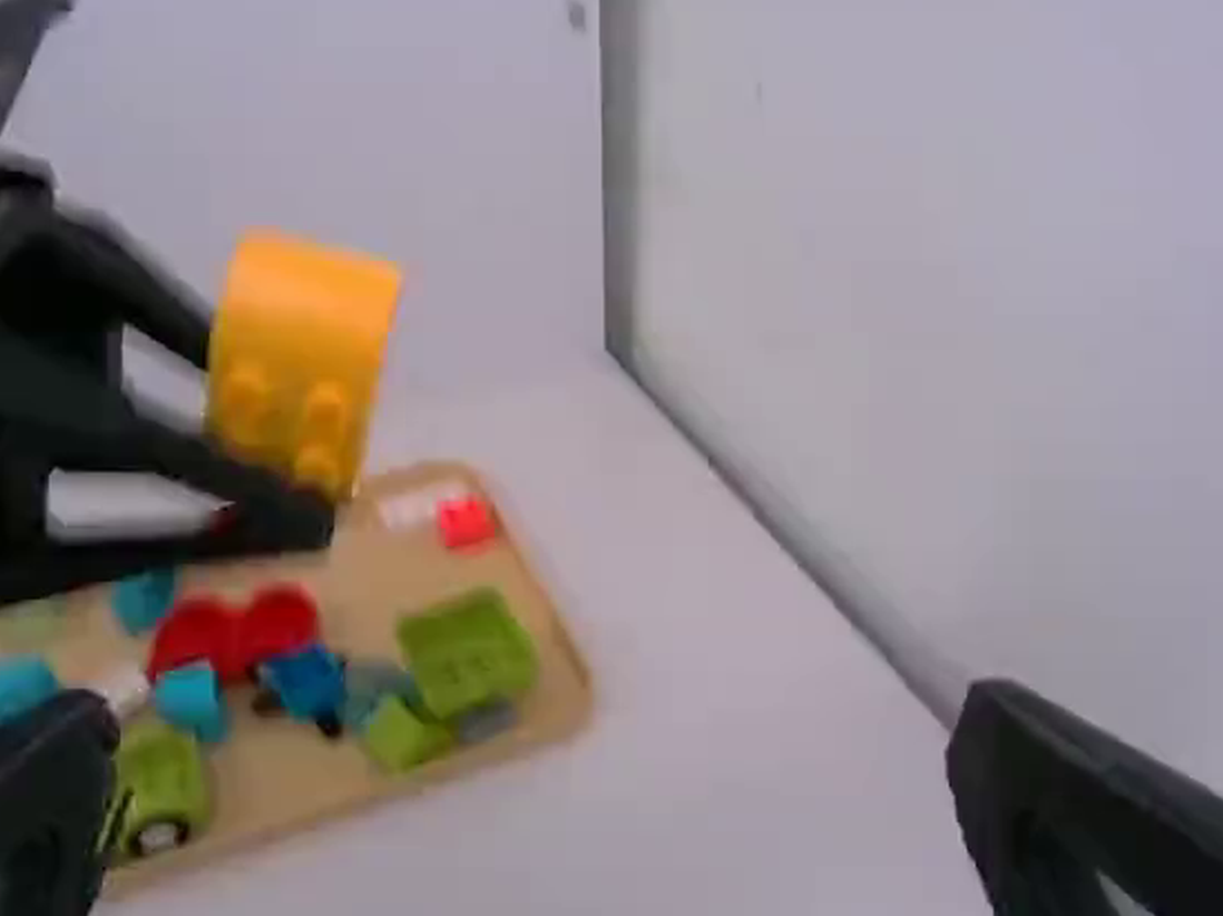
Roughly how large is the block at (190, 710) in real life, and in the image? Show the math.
Actual size: about 4.0 cm
Edge pixels: (179, 666), (198, 738)
Apparent size = sqrt((198 - 179)^2 + (738 - 666)^2) = 74 px
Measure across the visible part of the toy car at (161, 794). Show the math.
Actual size: about 6.5 cm
Edge pixels: (159, 722), (164, 849)
Apparent size = sqrt((164 - 159)^2 + (849 - 722)^2) = 127 px
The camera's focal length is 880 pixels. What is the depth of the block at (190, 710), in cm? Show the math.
Distance from the camera = focal length * actual size / apparent size = 880 * 4.0 / 74 = 47.6 cm
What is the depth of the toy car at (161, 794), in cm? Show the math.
Distance from the camera = focal length * actual size / apparent size = 880 * 6.5 / 127 = 45.0 cm
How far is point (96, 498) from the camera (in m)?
0.682
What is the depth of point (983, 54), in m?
0.388
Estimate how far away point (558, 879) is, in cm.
41.2
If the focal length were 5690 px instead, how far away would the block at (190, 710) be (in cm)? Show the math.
Distance from the camera = focal length * actual size / apparent size = 5690 * 4.0 / 74 = 307.6 cm
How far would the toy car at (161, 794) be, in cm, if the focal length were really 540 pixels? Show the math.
Distance from the camera = focal length * actual size / apparent size = 540 * 6.5 / 127 = 27.6 cm
